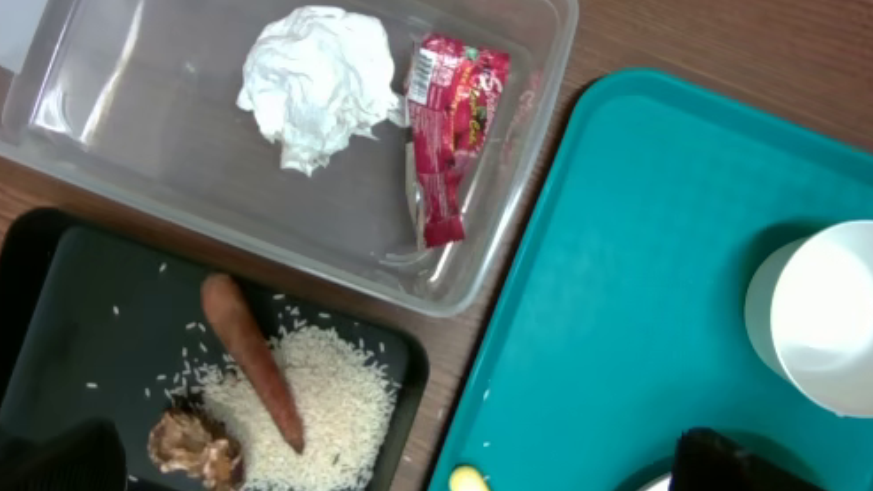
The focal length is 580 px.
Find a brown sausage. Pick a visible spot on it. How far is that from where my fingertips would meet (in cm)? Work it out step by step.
Where the fingertips would meet: at (395, 450), depth ~ 9.5 cm
Brown sausage: at (224, 300), depth ~ 35.9 cm
Ahead = object depth - fingertip depth = 35.9 - 9.5 = 26.4 cm
Right of the fingertips ~ -11.0 cm
Down from the fingertips ~ 0.0 cm
Total distance = sqrt(ahead**2 + right**2 + down**2) = sqrt(26.4**2 + (-11.0)**2 + 0.0**2) = 28.6 cm
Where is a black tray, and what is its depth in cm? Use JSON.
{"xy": [54, 342], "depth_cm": 38.2}
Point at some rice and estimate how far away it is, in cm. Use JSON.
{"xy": [340, 387], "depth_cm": 38.4}
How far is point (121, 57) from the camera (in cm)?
38.4
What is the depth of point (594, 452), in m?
0.391
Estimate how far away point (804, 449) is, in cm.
39.5
